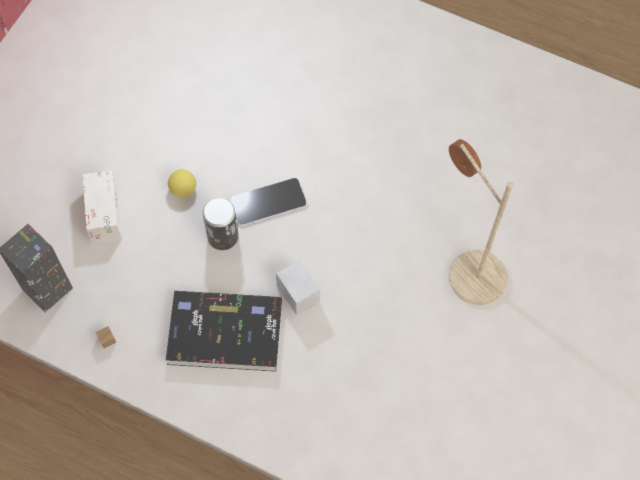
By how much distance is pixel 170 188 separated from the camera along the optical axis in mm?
2356

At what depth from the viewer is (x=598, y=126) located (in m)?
2.48

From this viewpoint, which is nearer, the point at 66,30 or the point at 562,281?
the point at 562,281

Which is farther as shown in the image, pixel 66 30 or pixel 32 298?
pixel 66 30

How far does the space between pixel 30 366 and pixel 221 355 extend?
3.536 ft

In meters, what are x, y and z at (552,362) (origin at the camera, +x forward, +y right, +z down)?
(2.243, 0.466, 0.245)

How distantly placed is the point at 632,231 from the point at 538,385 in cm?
40.8

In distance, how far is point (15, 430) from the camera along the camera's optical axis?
9.909 feet

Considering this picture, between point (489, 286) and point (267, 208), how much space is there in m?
0.49

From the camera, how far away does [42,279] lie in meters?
2.17

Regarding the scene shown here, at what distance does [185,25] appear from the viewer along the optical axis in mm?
2581

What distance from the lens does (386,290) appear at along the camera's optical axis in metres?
2.31

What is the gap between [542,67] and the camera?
8.332 ft

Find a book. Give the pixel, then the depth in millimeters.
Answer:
(224, 331), 2235 millimeters

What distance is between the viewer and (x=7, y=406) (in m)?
3.05

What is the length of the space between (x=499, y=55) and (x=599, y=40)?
1.15m

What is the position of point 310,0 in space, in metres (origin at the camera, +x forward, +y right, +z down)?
(2.613, -0.022, -0.559)

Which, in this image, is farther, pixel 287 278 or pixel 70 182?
pixel 70 182

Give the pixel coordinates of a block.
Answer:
(298, 287)
